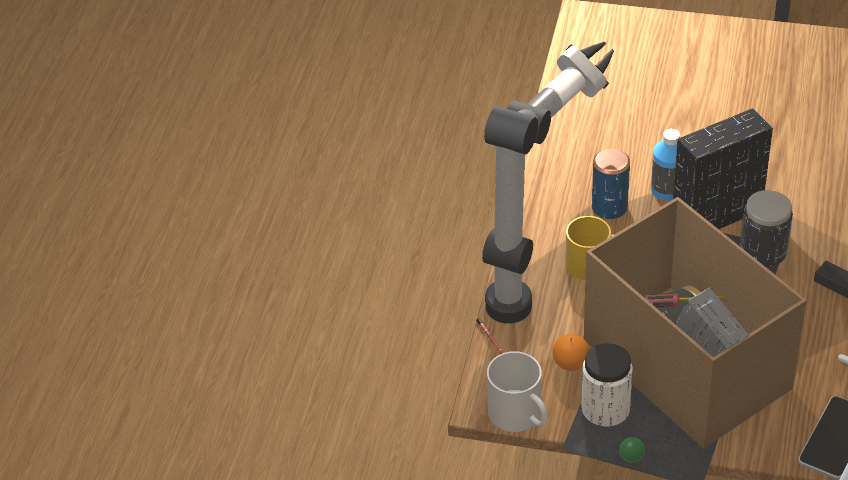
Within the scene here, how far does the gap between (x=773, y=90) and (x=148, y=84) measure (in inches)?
79.00

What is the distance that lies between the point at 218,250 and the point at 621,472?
117.8 centimetres

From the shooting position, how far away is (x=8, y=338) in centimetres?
433.1

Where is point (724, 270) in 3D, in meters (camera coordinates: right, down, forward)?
(0.499, 0.051, 3.024)

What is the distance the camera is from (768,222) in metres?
3.144

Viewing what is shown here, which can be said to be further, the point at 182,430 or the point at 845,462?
the point at 182,430

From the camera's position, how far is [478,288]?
14.361ft

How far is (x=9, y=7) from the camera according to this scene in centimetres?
521.4

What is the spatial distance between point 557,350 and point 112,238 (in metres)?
1.810

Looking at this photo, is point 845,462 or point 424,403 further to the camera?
point 424,403

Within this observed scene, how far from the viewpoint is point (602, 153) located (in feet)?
10.731

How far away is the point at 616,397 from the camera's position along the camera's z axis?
293.6cm

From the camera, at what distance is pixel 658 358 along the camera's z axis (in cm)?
293.6

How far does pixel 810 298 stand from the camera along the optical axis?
10.402ft

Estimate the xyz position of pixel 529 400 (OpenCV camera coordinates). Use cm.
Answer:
(17.1, 26.0, 294.7)

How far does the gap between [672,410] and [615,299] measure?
20.6 cm

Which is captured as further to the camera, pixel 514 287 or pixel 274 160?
pixel 274 160

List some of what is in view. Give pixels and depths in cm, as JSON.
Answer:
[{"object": "jar", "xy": [606, 384], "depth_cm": 291.4}, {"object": "box", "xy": [710, 323], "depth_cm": 282.8}]
